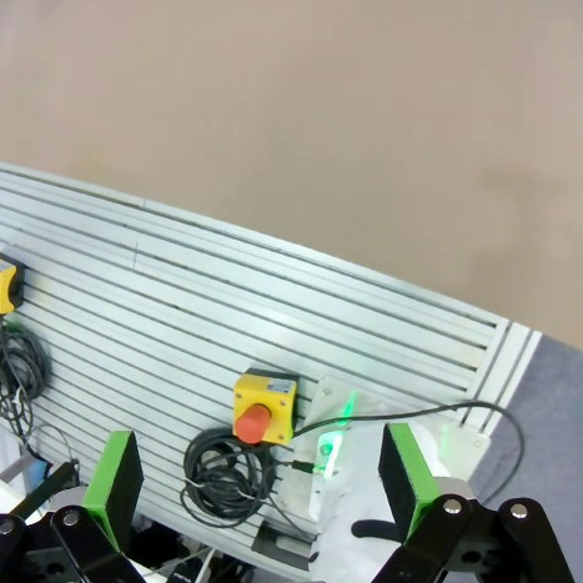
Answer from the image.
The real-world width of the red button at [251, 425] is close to 35 mm.
